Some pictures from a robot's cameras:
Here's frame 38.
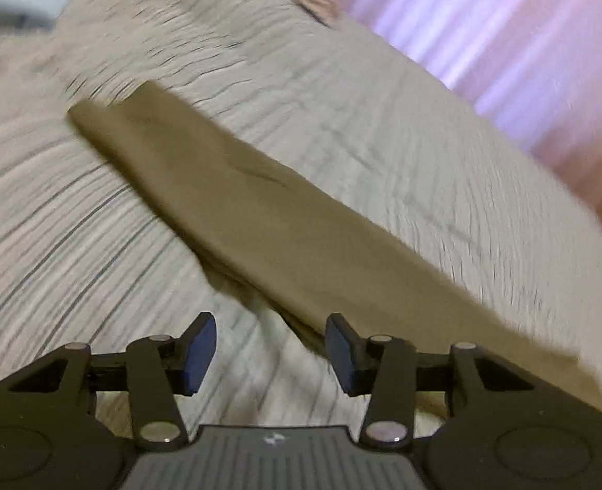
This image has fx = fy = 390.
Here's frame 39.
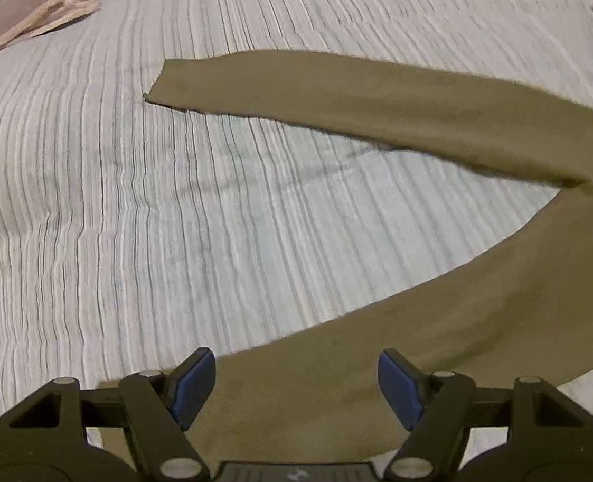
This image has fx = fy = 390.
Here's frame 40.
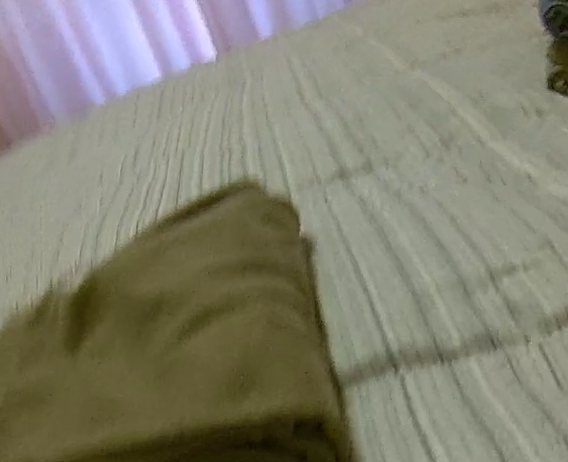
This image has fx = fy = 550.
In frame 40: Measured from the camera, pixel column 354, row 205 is 40.9 centimeters away.
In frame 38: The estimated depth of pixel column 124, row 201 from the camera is 20.3 centimeters.
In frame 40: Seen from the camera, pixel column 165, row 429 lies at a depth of 18.4 centimeters.
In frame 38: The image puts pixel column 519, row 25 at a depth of 141.1 centimeters.
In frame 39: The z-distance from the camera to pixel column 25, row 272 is 41.5 centimeters.
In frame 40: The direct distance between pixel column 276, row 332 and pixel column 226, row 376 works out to 2.7 centimeters.
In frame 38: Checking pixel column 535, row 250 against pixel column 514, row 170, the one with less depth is pixel column 535, row 250.
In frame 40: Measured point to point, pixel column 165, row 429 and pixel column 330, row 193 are 29.1 centimeters apart.
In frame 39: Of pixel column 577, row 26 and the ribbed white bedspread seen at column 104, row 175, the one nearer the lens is the ribbed white bedspread seen at column 104, row 175.
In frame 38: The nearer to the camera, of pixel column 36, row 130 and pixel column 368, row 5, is pixel column 36, row 130.
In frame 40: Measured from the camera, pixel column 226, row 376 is 19.4 centimeters away.
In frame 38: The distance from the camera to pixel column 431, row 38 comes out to 161.8 centimeters.
